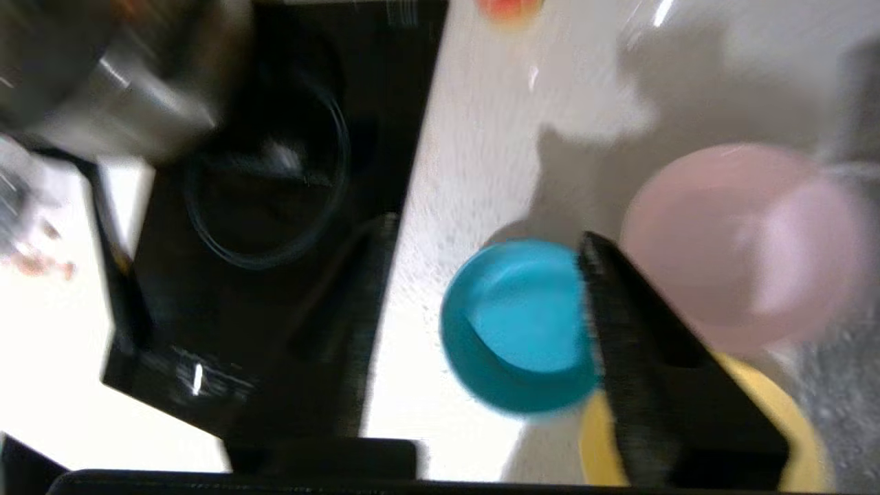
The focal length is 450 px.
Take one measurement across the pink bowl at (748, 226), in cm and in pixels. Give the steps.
Actual span ≈ 13.2 cm
Edges: (685, 156), (833, 321)
Span in pixels = √((833 - 685)² + (321 - 156)²) = 222 px
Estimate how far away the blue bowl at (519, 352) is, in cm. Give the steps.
Actual span ≈ 12.3 cm
Edges: (502, 242), (529, 415)
Span in pixels = √((529 - 502)² + (415 - 242)²) = 175 px
Distance = focal length × actual span / span in pixels = 450 × 12.3 / 175 = 31.6 cm
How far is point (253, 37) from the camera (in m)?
0.45
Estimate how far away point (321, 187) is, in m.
0.42
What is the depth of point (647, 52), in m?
0.34
